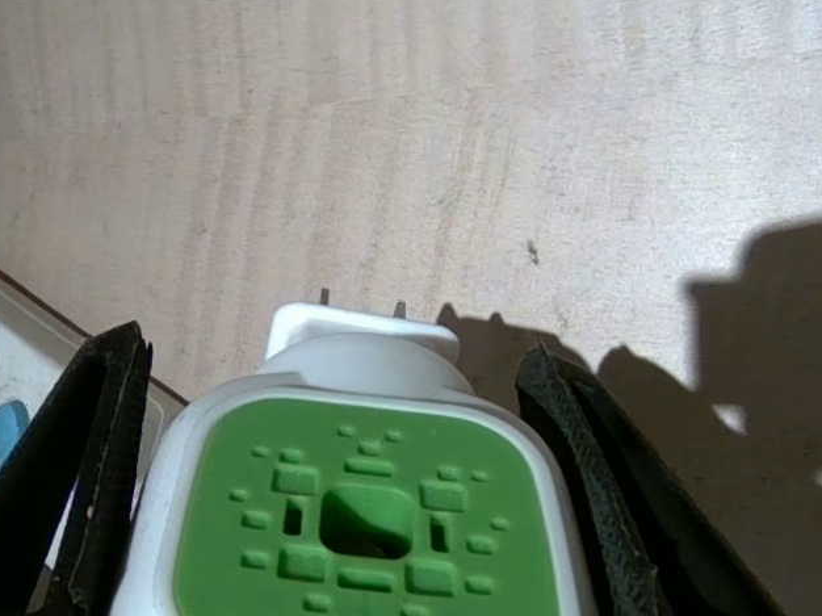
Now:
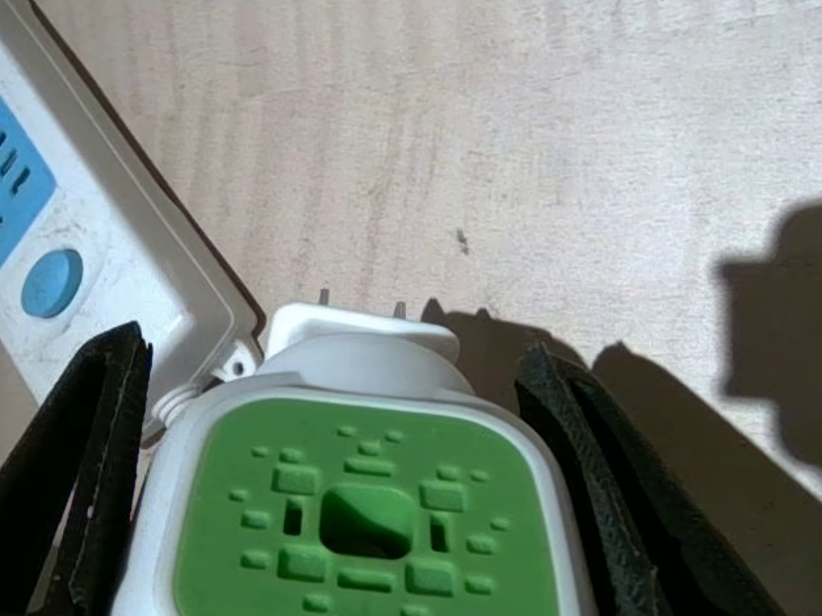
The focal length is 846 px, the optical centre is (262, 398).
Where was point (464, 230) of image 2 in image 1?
[534, 242]
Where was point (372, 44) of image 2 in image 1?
[447, 57]
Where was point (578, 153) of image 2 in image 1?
[652, 171]
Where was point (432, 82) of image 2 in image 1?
[507, 97]
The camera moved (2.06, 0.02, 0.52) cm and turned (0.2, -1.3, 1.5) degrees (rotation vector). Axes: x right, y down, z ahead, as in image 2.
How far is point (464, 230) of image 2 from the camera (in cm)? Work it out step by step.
Same point in image 1: (534, 242)
Lens distortion: small
Corrected for the turn = (534, 242) rotated by (-0.2, 1.3, -1.5) degrees = (551, 237)
Disparity in x = 551 − 464 = 87 px
Pixels from centre = 551 − 262 = 289 px
Depth = (focal length × move right − pixels from centre × move ahead) / disparity = (846 × 2.06 − 289 × 0.52) / 87 = (1742.76 − 150.28) / 87 = 1592.48 / 87 = 18.3 cm
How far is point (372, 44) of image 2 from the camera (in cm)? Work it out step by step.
Same point in image 1: (447, 57)
Lens distortion: small
Corrected for the turn = (447, 57) rotated by (-0.2, 1.3, -1.5) degrees = (458, 54)
Disparity in x = 458 − 372 = 86 px
Pixels from centre = 458 − 262 = 196 px
Depth = (focal length × move right − pixels from centre × move ahead) / disparity = (846 × 2.06 − 196 × 0.52) / 86 = (1742.76 − 101.92) / 86 = 1640.84 / 86 = 19.1 cm
